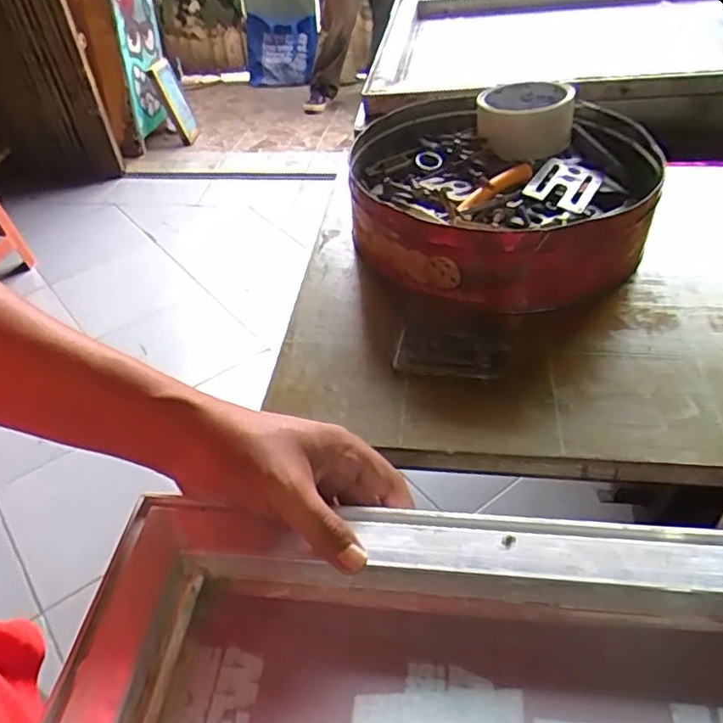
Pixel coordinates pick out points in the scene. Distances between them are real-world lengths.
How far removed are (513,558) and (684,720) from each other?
9.8 centimetres

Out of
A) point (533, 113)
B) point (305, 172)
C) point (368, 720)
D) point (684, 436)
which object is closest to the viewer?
point (368, 720)

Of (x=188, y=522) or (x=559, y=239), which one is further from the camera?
(x=559, y=239)

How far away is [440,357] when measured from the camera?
1.503ft

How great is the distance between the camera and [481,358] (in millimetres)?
450

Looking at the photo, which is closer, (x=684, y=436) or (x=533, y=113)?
(x=684, y=436)

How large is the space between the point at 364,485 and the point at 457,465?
78mm

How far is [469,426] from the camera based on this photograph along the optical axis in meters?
0.413

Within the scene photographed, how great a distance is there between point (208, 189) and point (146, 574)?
96.06 inches

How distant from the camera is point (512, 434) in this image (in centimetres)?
40.5

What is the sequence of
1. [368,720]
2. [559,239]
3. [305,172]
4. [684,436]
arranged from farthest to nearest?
[305,172], [559,239], [684,436], [368,720]

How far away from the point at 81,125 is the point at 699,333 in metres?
2.680

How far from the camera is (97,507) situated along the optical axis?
1982mm

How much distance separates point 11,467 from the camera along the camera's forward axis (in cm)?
162.6

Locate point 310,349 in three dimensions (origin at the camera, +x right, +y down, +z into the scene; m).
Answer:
(-0.039, -0.009, 0.484)

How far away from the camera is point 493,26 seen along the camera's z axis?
3.564 ft

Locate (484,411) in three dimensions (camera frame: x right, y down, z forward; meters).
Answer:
(0.081, 0.033, 0.420)

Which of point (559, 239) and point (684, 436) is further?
point (559, 239)

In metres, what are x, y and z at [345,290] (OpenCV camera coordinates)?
(-0.013, -0.060, 0.540)

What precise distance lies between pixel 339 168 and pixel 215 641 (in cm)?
245.1

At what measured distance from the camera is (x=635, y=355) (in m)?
0.451

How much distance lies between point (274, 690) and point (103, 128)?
8.954 ft

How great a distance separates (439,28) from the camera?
1070mm
